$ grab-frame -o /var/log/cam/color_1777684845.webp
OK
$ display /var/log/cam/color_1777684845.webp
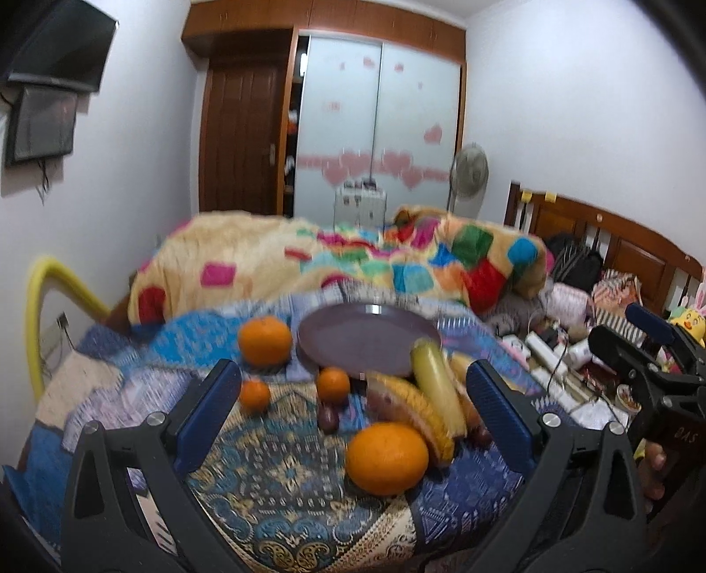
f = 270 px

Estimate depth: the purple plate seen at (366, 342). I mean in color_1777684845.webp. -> roughly 0.361 m
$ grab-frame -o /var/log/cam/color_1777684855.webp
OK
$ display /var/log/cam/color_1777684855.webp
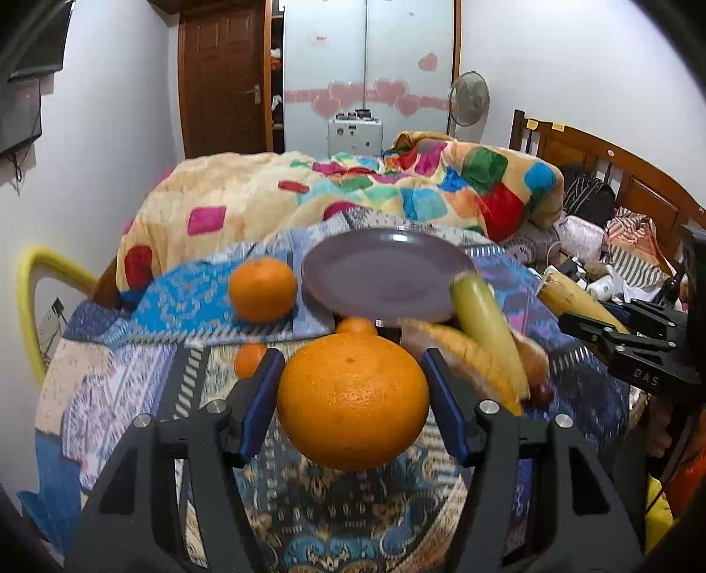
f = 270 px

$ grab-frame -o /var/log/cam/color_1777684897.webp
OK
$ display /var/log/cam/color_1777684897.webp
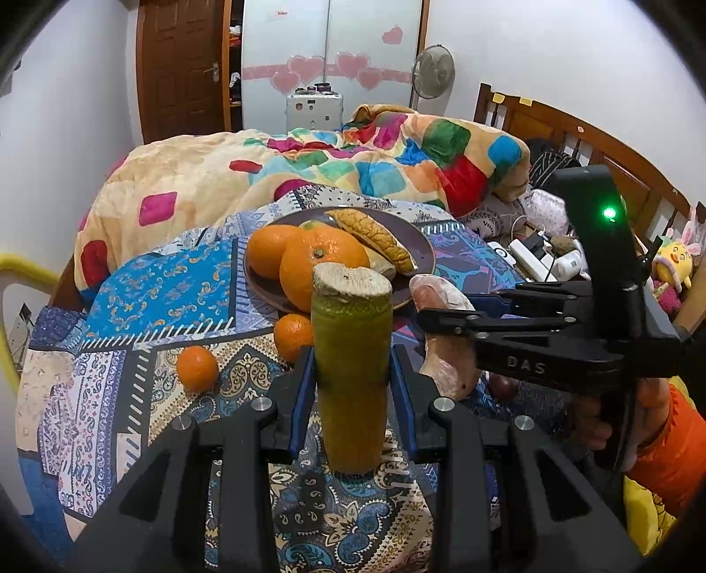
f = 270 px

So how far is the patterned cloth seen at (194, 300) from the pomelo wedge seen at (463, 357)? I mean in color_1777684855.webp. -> roughly 0.280 m
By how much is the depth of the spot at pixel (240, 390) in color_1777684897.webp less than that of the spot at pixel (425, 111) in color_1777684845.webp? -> 1.760 m
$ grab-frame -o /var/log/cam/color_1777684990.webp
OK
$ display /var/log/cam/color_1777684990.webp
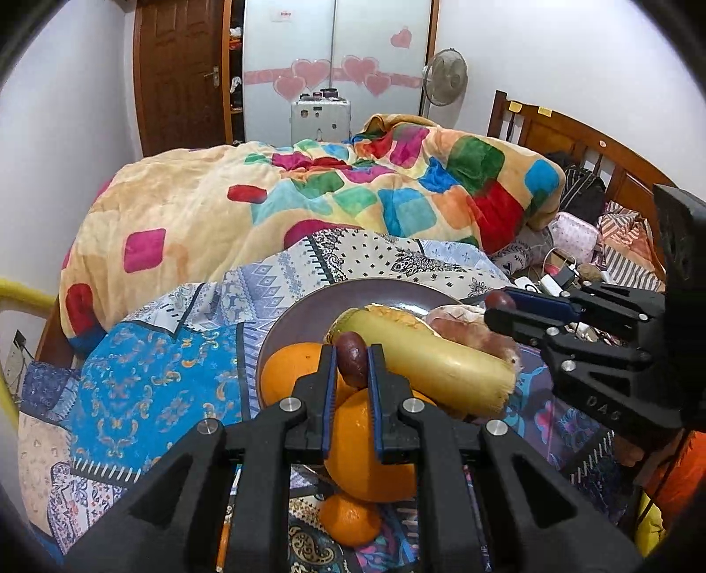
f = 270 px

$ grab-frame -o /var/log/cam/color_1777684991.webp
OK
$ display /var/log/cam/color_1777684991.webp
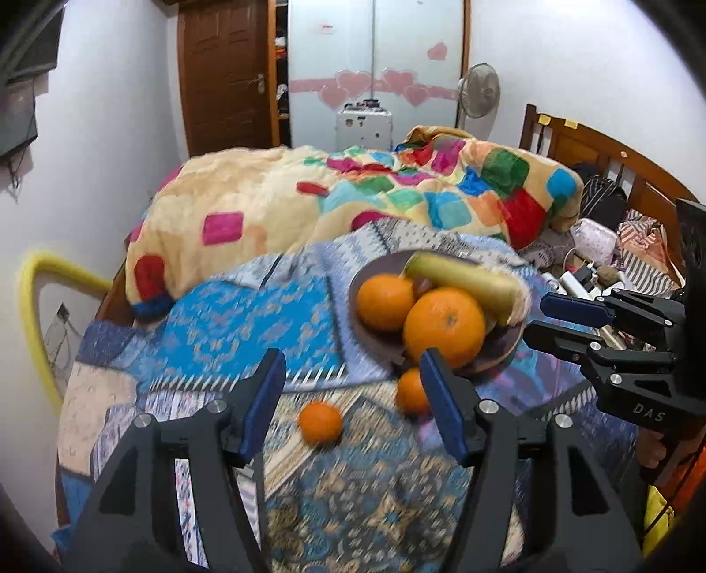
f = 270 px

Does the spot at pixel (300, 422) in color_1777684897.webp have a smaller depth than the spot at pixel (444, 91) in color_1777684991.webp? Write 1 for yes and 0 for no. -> 1
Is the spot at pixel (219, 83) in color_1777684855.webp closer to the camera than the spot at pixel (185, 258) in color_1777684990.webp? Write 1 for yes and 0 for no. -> 0
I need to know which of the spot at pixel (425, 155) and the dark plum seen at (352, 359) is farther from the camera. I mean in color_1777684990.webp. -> the spot at pixel (425, 155)
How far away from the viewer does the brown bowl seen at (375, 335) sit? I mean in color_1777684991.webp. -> roughly 0.248 m
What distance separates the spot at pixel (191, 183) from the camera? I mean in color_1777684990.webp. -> roughly 0.536 m
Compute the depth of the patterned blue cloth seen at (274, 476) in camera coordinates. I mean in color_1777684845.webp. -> roughly 0.172 m
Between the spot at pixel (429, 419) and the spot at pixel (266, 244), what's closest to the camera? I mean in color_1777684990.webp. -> the spot at pixel (429, 419)
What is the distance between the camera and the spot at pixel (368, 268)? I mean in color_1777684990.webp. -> roughly 0.378 m
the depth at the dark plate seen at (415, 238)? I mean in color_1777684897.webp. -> roughly 0.299 m
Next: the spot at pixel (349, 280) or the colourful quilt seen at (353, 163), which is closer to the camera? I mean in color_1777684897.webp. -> the spot at pixel (349, 280)
